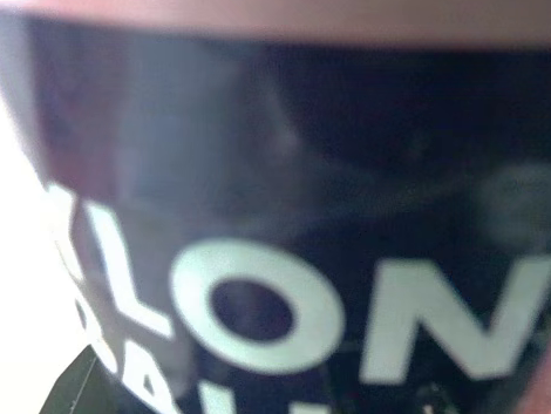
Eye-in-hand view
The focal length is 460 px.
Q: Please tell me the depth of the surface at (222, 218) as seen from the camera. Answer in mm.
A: 43
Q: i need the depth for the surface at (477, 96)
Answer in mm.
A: 36
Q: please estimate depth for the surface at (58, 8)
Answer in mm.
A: 39
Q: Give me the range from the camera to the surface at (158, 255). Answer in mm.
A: 46
